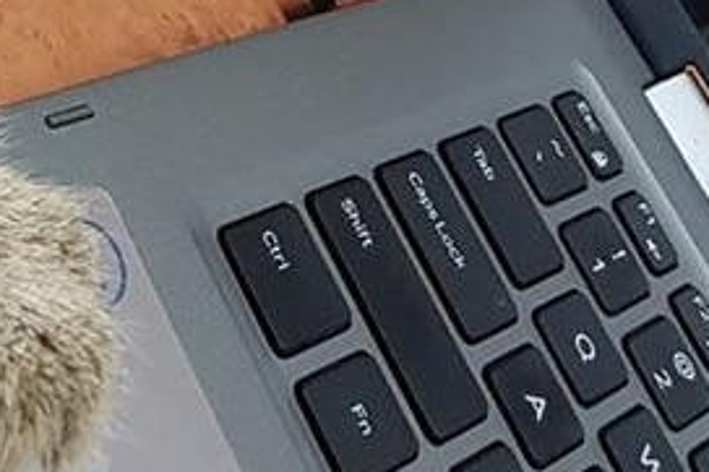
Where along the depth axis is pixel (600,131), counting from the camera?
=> 440 mm.
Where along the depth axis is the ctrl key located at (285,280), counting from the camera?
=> 389 mm.
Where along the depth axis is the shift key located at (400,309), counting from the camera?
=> 398 mm.
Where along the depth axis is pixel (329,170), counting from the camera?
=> 404 mm.
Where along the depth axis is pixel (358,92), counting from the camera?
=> 414 mm.
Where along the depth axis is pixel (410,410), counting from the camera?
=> 393 mm.
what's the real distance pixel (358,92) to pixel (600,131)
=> 52 mm.
